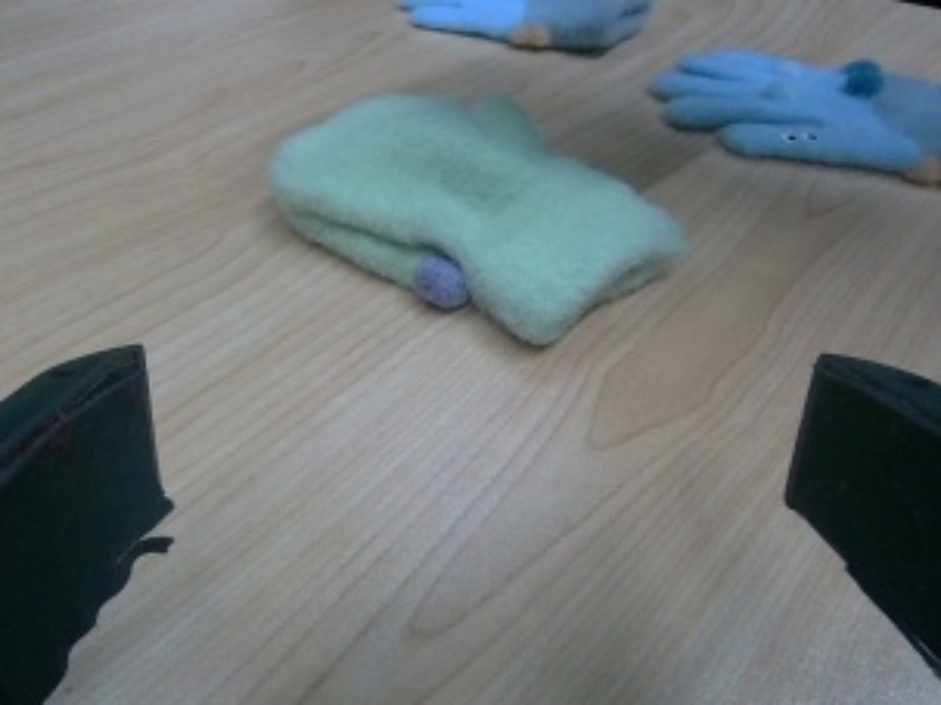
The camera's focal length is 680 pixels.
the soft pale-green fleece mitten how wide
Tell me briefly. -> The real-world width of the soft pale-green fleece mitten is close to 106mm.
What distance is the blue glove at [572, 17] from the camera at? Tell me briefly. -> The estimated depth of the blue glove at [572, 17] from the camera is 313mm.
